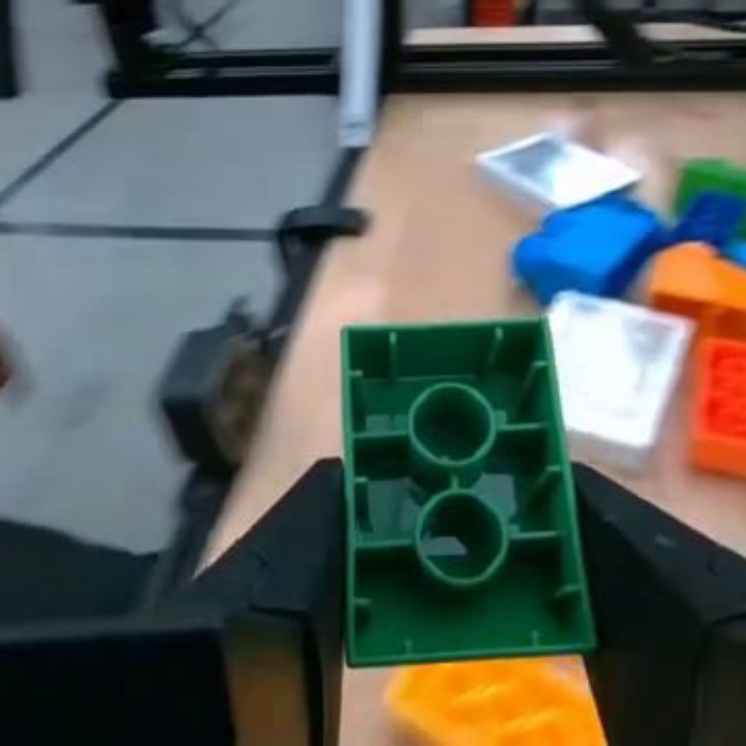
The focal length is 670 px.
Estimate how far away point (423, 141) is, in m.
0.525
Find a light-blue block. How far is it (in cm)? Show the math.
Position in the image: (585, 255)
Endpoints: (511, 261), (659, 240)
Span in pixels = sqrt((659 - 511)^2 + (261 - 240)^2) = 149 px
Real span: about 8.0 cm
Distance = focal length * real span / span in pixels = 670 * 8.0 / 149 = 36.0 cm
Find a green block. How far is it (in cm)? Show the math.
Position in the image: (465, 556)
Endpoints: (452, 324), (471, 657)
Span in pixels = sqrt((471 - 452)^2 + (657 - 324)^2) = 334 px
Real span: about 4.7 cm
Distance = focal length * real span / span in pixels = 670 * 4.7 / 334 = 9.4 cm
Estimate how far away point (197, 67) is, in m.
0.625
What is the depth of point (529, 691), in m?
0.195
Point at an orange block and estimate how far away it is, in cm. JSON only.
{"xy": [736, 425], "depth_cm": 26.5}
